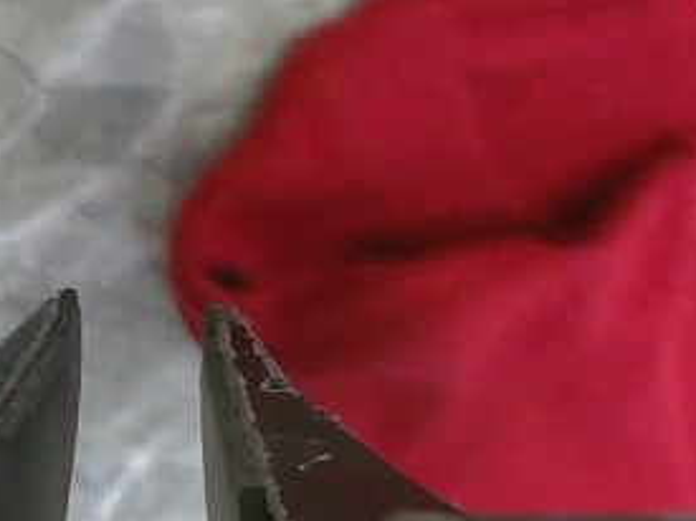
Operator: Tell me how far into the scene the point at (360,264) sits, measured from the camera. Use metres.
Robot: 0.183 m.
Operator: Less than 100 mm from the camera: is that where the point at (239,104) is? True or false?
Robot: False.
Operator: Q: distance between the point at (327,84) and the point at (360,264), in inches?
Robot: 1.4 in.
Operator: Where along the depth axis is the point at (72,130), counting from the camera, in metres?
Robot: 0.151 m.
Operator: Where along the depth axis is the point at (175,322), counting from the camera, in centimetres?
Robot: 17.7 cm.
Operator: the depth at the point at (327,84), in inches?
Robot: 6.5 in.
